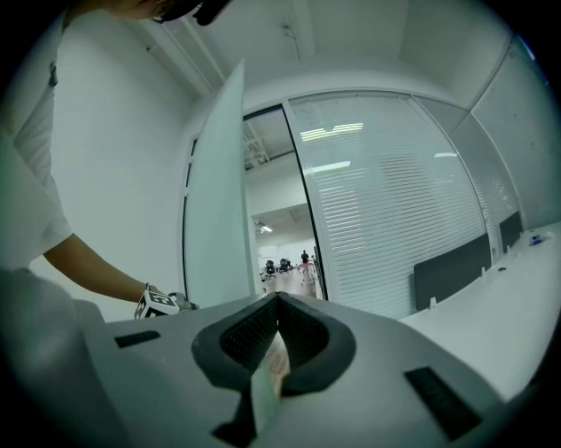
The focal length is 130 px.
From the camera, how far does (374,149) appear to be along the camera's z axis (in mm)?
660

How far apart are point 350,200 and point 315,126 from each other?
573mm

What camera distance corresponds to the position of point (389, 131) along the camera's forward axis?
2.152ft

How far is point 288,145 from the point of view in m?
2.759

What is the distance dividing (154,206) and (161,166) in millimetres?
402

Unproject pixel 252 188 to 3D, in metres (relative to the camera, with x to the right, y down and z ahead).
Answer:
(-0.638, -0.810, 2.917)

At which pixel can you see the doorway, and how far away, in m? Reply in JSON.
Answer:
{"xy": [280, 256], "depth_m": 4.025}

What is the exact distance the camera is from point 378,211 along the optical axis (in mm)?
593

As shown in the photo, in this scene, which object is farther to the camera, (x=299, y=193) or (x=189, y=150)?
(x=299, y=193)

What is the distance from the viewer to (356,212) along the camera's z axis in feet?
2.028

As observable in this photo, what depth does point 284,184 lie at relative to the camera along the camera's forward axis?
9.201 ft

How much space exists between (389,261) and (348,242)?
0.235 metres

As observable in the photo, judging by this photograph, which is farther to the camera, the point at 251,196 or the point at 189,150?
the point at 251,196

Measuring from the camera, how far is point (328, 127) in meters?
0.755

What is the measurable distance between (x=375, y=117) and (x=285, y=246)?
3.697 m

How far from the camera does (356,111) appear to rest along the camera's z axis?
0.741 meters

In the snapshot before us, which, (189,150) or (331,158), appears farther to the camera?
(189,150)

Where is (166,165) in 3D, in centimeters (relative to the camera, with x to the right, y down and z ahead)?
(-108.6, -56.5, 98.0)
